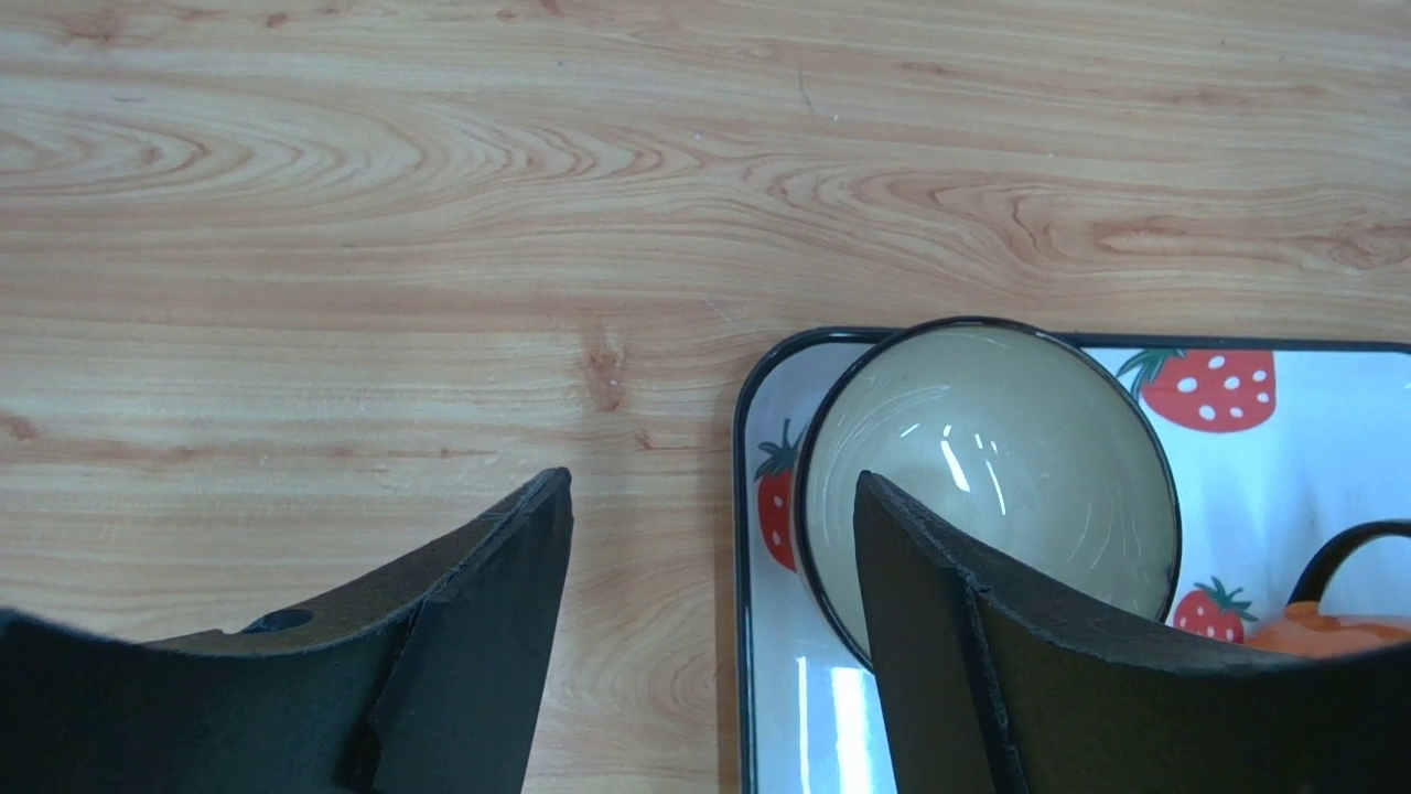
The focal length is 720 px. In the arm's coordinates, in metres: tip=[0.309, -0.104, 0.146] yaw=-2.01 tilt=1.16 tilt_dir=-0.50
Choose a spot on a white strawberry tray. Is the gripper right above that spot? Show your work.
White strawberry tray: pixel (1281, 415)
Spot straight below the gripper: (667, 546)
Offset right in the image ≈ 0.280 m
Offset up in the image ≈ 0.063 m
Image right, in the arm's axes = (cos(yaw), sin(yaw)) = (cos(-2.01), sin(-2.01)) = (-0.425, -0.905)
Image up, in the arm's axes = (-sin(yaw), cos(yaw)) = (0.905, -0.425)
Move = offset right × image right + offset up × image up = 0.280 × (-0.425, -0.905) + 0.063 × (0.905, -0.425) = (-0.062, -0.280) m
Goal = tip + move = (0.309, -0.104) + (-0.062, -0.280) = (0.247, -0.384) m
Length of the move = √((-0.062)² + (-0.280)²) = 0.287 m
Lined up (within 0.02 m)? 0.287 ≥ 0.02, so no
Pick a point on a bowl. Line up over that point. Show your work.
Bowl: pixel (972, 409)
Spot straight below the gripper: (667, 546)
Offset right in the image ≈ 0.111 m
Offset up in the image ≈ 0.049 m
Image right, in the arm's axes = (cos(yaw), sin(yaw)) = (cos(-2.01), sin(-2.01)) = (-0.425, -0.905)
Image up, in the arm's axes = (-sin(yaw), cos(yaw)) = (0.905, -0.425)
Move = offset right × image right + offset up × image up = 0.111 × (-0.425, -0.905) + 0.049 × (0.905, -0.425) = (-0.003, -0.121) m
Goal = tip + move = (0.309, -0.104) + (-0.003, -0.121) = (0.306, -0.225) m
Length of the move = √((-0.003)² + (-0.121)²) = 0.121 m
Lined up before moving (within 0.02 m)? 0.121 ≥ 0.02, so no
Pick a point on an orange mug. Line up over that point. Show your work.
Orange mug: pixel (1315, 635)
Spot straight below the gripper: (667, 546)
Offset right in the image ≈ 0.246 m
Offset up in the image ≈ -0.032 m
Image right, in the arm's axes = (cos(yaw), sin(yaw)) = (cos(-2.01), sin(-2.01)) = (-0.425, -0.905)
Image up, in the arm's axes = (-sin(yaw), cos(yaw)) = (0.905, -0.425)
Move = offset right × image right + offset up × image up = 0.246 × (-0.425, -0.905) + (-0.032) × (0.905, -0.425) = (-0.134, -0.209) m
Goal = tip + move = (0.309, -0.104) + (-0.134, -0.209) = (0.175, -0.313) m
Length of the move = √((-0.134)² + (-0.209)²) = 0.248 m
Lined up before moving (within 0.02 m)? 0.248 ≥ 0.02, so no
